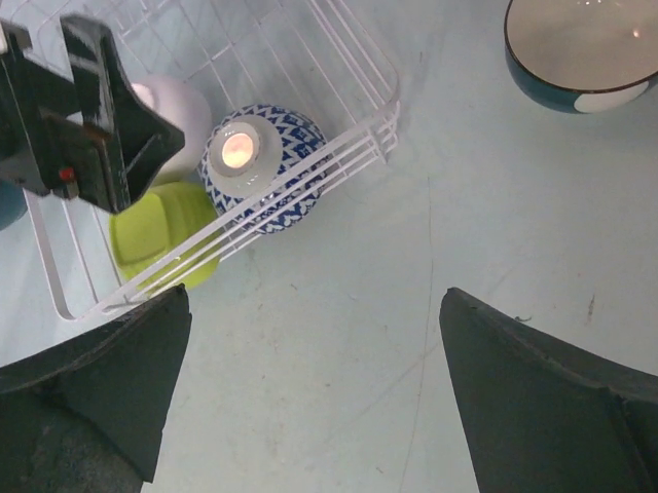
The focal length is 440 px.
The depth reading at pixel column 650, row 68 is 11.3 inches.
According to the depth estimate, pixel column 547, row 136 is 13.7 inches from the camera.
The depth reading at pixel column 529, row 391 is 3.5 inches.
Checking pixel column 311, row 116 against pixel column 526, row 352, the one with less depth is pixel column 526, row 352.
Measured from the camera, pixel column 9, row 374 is 3.0 inches away.
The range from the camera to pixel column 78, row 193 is 9.7 inches.
